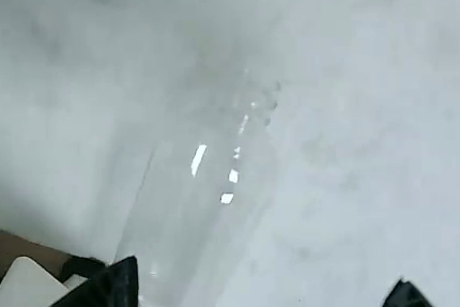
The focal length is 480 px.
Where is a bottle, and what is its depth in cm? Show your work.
Pixel: (209, 178)
Edges: (135, 200), (241, 251)
Span in the image = sqrt((241 - 135)**2 + (251 - 200)**2) = 118 px
True span ~ 4.7 cm
Distance from the camera = focal length * true span / span in the image = 480 * 4.7 / 118 = 19.1 cm
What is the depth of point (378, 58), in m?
0.161
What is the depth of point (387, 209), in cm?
18.3
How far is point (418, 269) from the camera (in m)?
0.193
